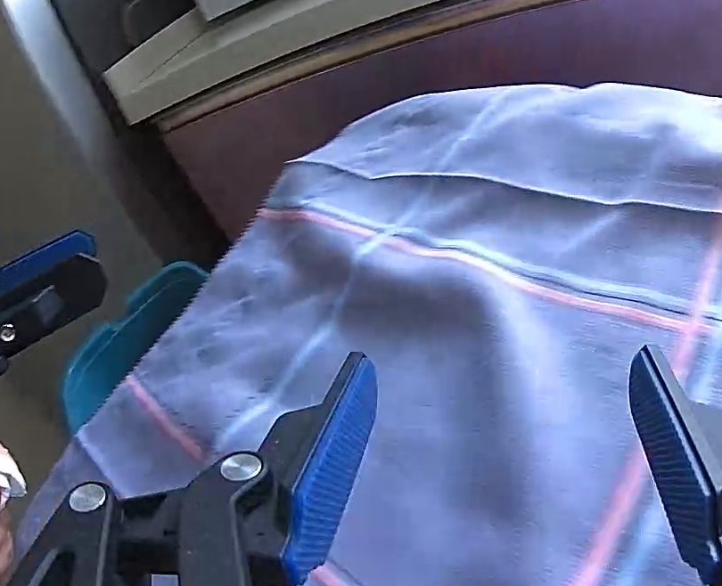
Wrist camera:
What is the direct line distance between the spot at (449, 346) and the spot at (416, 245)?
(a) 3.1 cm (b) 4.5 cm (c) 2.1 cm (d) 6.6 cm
d

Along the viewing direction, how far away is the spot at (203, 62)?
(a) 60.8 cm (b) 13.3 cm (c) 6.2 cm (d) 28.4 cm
a

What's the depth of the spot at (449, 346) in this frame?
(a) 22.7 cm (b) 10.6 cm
a

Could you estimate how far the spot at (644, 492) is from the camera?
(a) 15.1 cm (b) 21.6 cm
a

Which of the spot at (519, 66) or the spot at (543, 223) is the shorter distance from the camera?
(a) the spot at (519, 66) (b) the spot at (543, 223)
b

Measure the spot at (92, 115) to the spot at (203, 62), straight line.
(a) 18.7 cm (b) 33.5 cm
a

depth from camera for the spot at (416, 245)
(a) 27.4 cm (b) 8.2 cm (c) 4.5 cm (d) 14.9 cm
a

